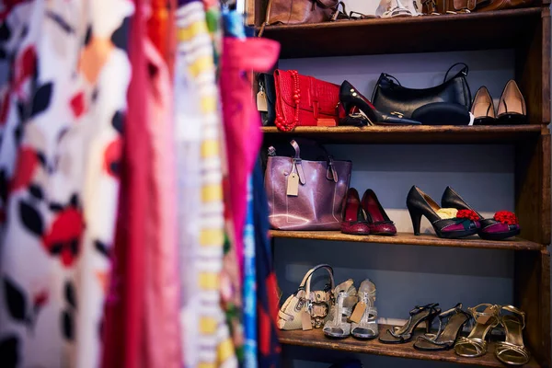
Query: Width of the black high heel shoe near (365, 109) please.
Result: 0.07 m
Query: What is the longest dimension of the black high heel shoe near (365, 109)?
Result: 0.23 m
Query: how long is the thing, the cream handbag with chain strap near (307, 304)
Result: 0.22 m
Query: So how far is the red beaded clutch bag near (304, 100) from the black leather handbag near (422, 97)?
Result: 0.34 m
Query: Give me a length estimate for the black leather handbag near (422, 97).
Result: 0.28 m
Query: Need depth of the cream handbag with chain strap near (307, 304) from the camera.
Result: 1.88 m
